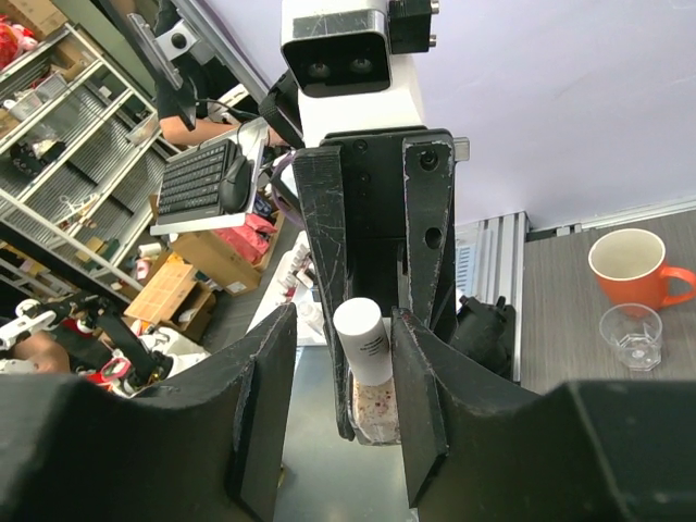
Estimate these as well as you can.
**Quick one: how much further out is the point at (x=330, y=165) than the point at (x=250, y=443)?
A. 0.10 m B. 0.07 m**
A.

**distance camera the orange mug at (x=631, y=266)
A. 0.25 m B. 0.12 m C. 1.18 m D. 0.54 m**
D.

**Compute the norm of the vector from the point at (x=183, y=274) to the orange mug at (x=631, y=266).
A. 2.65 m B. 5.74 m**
A.

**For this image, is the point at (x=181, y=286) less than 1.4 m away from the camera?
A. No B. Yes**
A.

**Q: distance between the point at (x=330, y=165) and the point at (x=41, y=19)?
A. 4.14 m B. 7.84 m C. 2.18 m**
A.

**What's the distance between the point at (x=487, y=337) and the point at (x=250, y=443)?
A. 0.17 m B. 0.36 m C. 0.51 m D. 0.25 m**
C.

